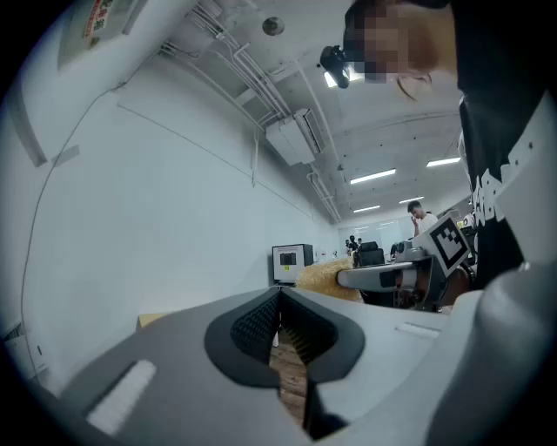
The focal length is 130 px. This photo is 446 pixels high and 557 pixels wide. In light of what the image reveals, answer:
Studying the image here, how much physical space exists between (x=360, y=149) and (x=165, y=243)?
426.7cm

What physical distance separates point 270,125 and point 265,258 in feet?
7.023

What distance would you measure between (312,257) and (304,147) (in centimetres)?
189.1

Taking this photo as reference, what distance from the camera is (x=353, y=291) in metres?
0.162

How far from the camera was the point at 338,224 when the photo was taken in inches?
234.28

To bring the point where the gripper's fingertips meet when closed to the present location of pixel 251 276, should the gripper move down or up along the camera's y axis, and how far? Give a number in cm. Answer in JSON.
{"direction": "down", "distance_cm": 57.3}

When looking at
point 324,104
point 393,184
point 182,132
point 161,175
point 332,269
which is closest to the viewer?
point 332,269

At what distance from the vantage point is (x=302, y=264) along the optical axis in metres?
1.435

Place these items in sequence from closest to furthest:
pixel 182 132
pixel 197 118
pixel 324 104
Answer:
pixel 182 132 < pixel 197 118 < pixel 324 104

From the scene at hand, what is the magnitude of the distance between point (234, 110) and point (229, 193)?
1506 millimetres

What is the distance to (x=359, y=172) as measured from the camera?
383.4cm

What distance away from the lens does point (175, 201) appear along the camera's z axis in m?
0.876

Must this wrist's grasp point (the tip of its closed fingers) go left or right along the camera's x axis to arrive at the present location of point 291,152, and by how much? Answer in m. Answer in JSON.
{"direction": "right", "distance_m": 0.252}

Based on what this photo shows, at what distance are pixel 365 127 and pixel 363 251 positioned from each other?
2.741 m

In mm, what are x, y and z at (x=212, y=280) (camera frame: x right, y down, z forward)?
(-574, 521, 1025)

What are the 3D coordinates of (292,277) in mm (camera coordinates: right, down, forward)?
(174, 655, 1463)

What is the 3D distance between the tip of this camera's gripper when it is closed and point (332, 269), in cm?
10.6

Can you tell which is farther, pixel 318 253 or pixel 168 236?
pixel 318 253

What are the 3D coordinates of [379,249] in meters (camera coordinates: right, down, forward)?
(1.953, 0.538, 2.137)

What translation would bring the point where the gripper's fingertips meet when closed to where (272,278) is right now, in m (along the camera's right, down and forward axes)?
(-0.081, 0.737, 1.631)

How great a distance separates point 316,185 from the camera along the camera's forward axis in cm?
324.8

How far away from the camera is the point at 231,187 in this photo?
1422mm

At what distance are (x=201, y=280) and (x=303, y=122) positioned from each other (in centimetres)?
241.0

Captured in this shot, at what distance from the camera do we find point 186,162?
988mm

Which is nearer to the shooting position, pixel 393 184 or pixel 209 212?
pixel 209 212

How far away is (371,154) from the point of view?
9.923 feet

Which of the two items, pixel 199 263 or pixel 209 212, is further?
pixel 209 212
